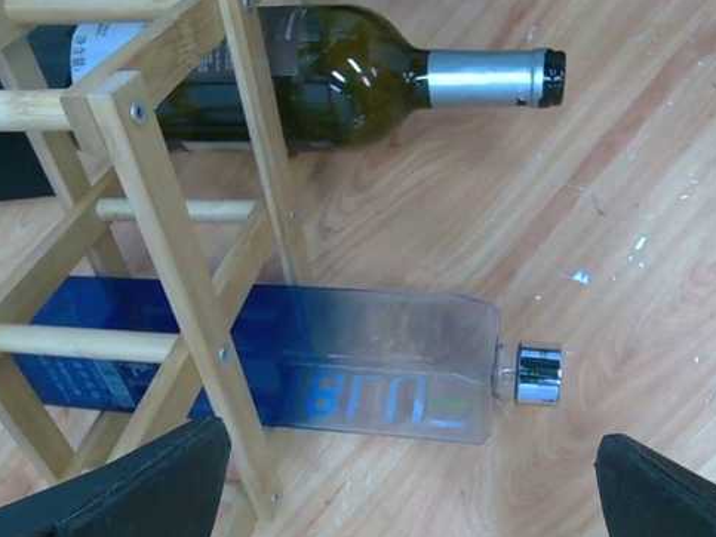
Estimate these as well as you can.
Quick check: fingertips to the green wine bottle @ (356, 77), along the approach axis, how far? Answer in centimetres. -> approx. 23.4 centimetres
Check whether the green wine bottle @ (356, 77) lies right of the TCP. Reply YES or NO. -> NO
